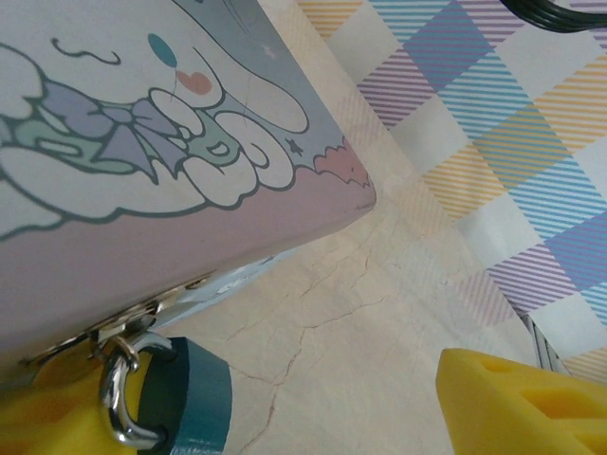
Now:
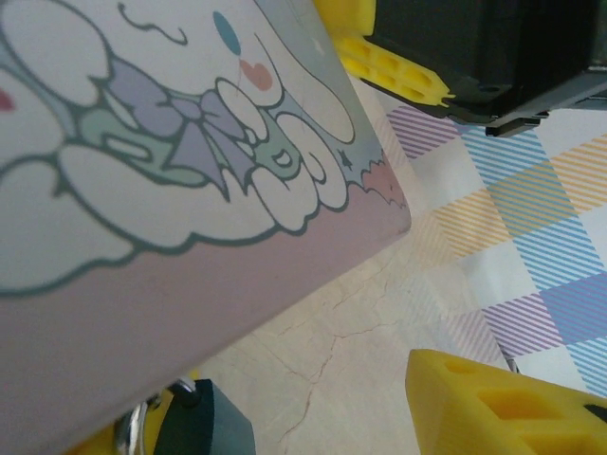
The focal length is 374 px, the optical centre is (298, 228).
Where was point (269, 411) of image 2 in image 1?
hidden
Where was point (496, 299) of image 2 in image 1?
[500, 256]
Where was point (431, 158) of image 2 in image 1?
[410, 123]
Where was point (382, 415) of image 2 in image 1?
[371, 403]
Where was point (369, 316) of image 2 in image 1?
[347, 298]
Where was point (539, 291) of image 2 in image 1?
[543, 240]
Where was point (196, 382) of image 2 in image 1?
on the gripper
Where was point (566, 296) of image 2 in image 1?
[573, 241]
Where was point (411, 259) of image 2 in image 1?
[396, 230]
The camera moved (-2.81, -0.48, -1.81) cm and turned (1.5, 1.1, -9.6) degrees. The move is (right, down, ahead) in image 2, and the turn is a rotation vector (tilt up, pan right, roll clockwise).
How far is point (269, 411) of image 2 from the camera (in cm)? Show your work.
Match in image 1: hidden, so can't triangulate
Estimated depth: about 13.7 cm
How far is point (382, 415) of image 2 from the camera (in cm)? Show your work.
Match in image 1: (371, 403)
Lens distortion: small
With the camera's turn undone = (371, 403) rotated by (-1.5, -1.1, 9.6) degrees = (333, 424)
Disparity in x = 333 - 382 = -49 px
Pixels from centre = 333 - 298 = 35 px
Depth = (focal length * move right - pixels from centre * move ahead) / disparity = (374 * (-2.81) - 35 * (-1.81)) / (-49) = (-1050.94 - (-63.35)) / (-49) = -987.59 / (-49) = 20.2 cm
